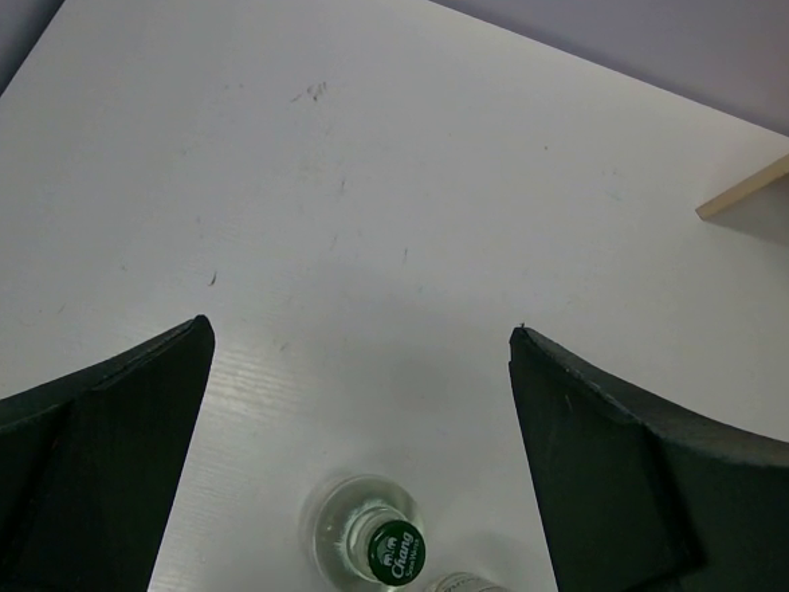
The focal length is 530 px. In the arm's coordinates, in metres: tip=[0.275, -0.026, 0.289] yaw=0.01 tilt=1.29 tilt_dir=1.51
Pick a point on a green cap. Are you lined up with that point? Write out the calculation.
Green cap: pixel (396, 548)
Spot straight below the gripper: (283, 435)
Error right in the picture ≈ 0.042 m
Error up in the picture ≈ -0.063 m
Picture right, in the arm's axes = (cos(yaw), sin(yaw)) = (cos(0.01), sin(0.01)) = (1.000, 0.010)
Picture up, in the arm's axes = (-sin(yaw), cos(yaw)) = (-0.010, 1.000)
Move = error right × picture right + error up × picture up = 0.042 × (1.000, 0.010) + (-0.063) × (-0.010, 1.000) = (0.043, -0.063) m
Goal = tip + move = (0.275, -0.026) + (0.043, -0.063) = (0.318, -0.089) m
Distance to move = √(0.043² + (-0.063)²) = 0.076 m
Lined up (within 0.02 m)? 0.076 ≥ 0.02, so no
